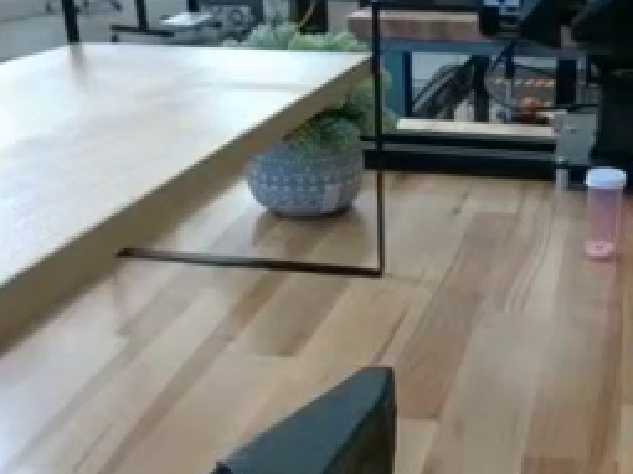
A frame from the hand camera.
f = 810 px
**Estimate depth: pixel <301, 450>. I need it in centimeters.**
About 8 centimeters.

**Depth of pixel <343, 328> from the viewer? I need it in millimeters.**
About 486 millimeters.

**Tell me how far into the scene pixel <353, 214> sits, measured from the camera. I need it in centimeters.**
About 66 centimeters.

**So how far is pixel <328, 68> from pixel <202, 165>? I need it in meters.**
About 0.17 meters.

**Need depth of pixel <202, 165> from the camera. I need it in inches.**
About 12 inches.

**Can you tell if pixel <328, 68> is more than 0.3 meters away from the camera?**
Yep.

